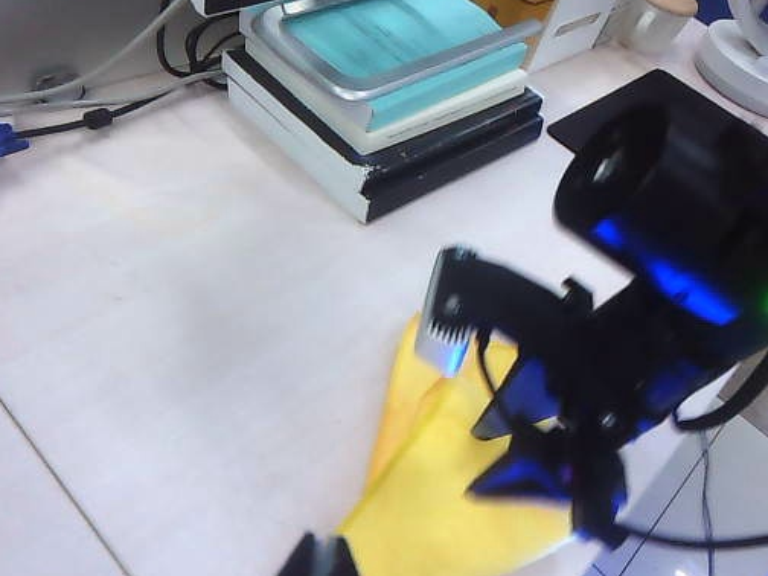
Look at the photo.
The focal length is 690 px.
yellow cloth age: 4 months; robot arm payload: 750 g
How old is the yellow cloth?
4 months
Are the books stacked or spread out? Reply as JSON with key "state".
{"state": "stacked"}
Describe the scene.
A black robot arm with a small camera-like part mounted on it reaches over a pale desk, near a piece of yellow cloth. Behind it are a stack of books with a metal stand on top, a flat black item and some cables. A white round base and a pale cup-like container sit near the top right.
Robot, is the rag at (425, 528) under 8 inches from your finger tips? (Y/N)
N
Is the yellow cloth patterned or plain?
The yellow cloth looks plain, with no printed pattern.
